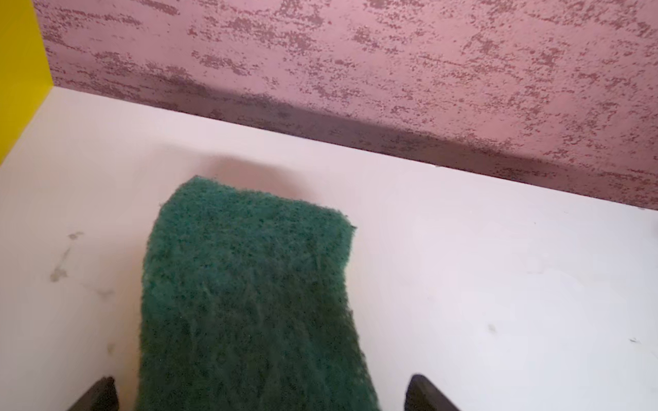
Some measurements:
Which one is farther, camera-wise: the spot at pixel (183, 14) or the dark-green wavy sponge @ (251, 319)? The spot at pixel (183, 14), I'd say.
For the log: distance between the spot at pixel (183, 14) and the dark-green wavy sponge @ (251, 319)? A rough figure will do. About 0.29 metres, straight-line.
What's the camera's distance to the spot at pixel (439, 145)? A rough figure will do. Depth: 0.44 metres.
